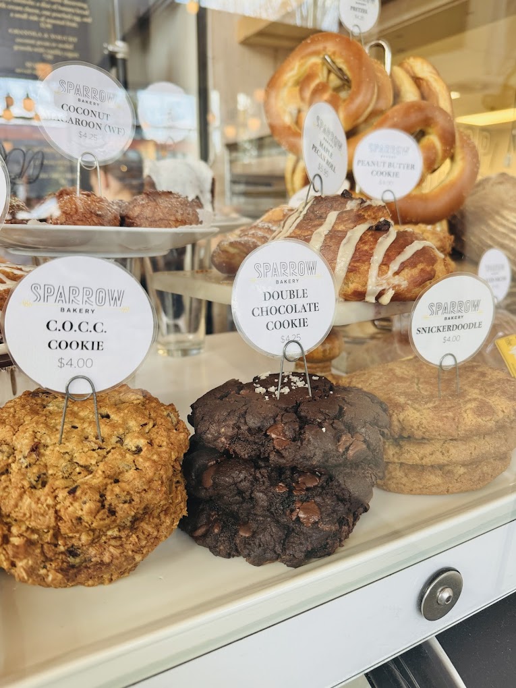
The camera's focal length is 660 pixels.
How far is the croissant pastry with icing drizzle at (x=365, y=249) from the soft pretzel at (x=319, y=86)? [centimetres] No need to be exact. The distance is about 20 centimetres.
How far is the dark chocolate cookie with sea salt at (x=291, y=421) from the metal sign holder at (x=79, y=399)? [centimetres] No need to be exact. The distance is about 11 centimetres.
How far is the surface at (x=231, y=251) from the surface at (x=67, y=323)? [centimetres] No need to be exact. The distance is about 21 centimetres.
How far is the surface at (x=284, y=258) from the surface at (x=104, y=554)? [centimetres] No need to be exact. The distance is about 18 centimetres.
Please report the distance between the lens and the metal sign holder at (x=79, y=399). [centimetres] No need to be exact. The depth is 33 centimetres.
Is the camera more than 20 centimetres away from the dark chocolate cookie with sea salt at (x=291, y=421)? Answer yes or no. yes
